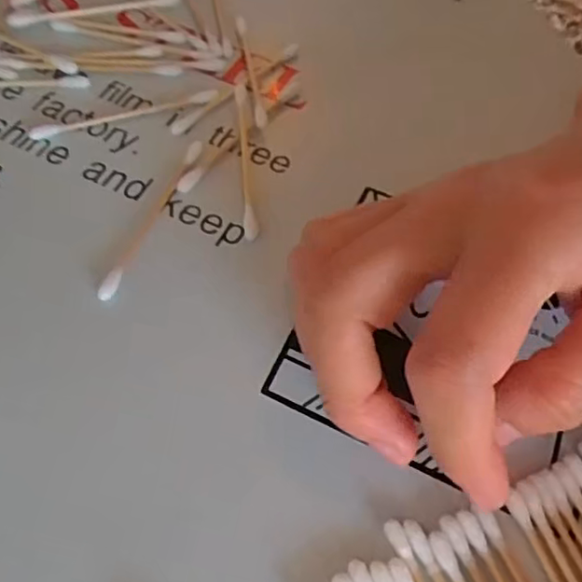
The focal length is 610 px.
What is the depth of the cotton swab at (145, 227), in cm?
20.6
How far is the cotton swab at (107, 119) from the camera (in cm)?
23.1
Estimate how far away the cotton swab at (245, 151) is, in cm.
22.4
